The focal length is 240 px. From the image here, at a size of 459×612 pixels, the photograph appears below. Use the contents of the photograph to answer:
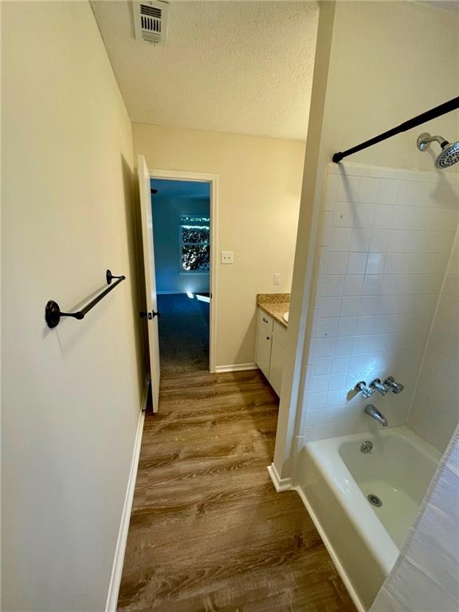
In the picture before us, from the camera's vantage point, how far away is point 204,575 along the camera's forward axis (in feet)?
3.75

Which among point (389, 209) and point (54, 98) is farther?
point (389, 209)

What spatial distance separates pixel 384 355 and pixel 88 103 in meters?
1.91

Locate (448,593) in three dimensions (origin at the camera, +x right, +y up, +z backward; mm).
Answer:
(601, -789, -656)

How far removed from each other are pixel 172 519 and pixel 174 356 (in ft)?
6.19

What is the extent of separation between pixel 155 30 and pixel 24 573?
1965mm

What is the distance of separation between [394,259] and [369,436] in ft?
3.64

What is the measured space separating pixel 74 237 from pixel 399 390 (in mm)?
1780

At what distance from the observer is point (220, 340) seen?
2.75 m

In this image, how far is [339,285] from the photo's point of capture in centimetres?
122

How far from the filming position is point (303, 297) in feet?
4.02

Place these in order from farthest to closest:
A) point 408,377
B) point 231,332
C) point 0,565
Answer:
point 231,332
point 408,377
point 0,565

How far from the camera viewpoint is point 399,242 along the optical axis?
1224 mm

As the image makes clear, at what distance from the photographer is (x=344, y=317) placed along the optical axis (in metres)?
1.28

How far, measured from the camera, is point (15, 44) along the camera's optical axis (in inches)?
19.8

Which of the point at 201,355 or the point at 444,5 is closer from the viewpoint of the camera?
the point at 444,5

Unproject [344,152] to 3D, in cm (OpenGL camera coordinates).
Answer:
(48, 65, -101)

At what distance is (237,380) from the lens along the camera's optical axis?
8.82ft

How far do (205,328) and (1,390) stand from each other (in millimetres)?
3629

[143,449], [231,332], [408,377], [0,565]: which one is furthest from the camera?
[231,332]

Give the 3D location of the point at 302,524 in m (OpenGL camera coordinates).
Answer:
(0.42, -1.25, -1.36)

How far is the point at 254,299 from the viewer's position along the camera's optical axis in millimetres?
2701

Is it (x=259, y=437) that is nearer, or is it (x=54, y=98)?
(x=54, y=98)
